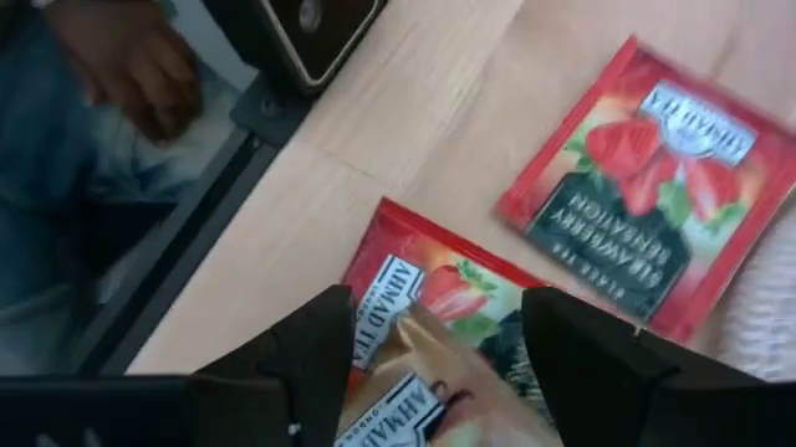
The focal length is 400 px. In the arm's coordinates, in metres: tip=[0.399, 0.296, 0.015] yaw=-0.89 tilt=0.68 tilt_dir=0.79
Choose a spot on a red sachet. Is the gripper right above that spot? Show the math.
Red sachet: at (424, 299)
Where the gripper would land: (438, 293)
Error right in the picture ≈ -0.004 m
Error up in the picture ≈ -0.002 m
Picture right, in the arm's axes = (cos(yaw), sin(yaw)) = (cos(-0.89), sin(-0.89)) = (0.629, -0.777)
Picture up, in the arm's axes = (-sin(yaw), cos(yaw)) = (0.777, 0.629)
Move = error right × picture right + error up × picture up = -0.004 × (0.629, -0.777) + (-0.002) × (0.777, 0.629) = (-0.004, 0.002) m
Goal = tip + move = (0.399, 0.296) + (-0.004, 0.002) = (0.395, 0.298) m
Distance to move = √((-0.004)² + 0.002²) = 0.004 m
Lined up (within 0.02 m)? 0.004 < 0.02, so yes
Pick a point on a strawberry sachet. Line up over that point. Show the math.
Strawberry sachet: at (647, 186)
Where the gripper would land: (438, 293)
Error right in the picture ≈ 0.062 m
Error up in the picture ≈ 0.031 m
Picture right, in the arm's axes = (cos(yaw), sin(yaw)) = (cos(-0.89), sin(-0.89)) = (0.629, -0.777)
Picture up, in the arm's axes = (-sin(yaw), cos(yaw)) = (0.777, 0.629)
Move = error right × picture right + error up × picture up = 0.062 × (0.629, -0.777) + 0.031 × (0.777, 0.629) = (0.063, -0.029) m
Goal = tip + move = (0.399, 0.296) + (0.063, -0.029) = (0.462, 0.267) m
Distance to move = √(0.063² + (-0.029)²) = 0.069 m
Lined up before the move (within 0.02 m)? 0.069 ≥ 0.02, so no
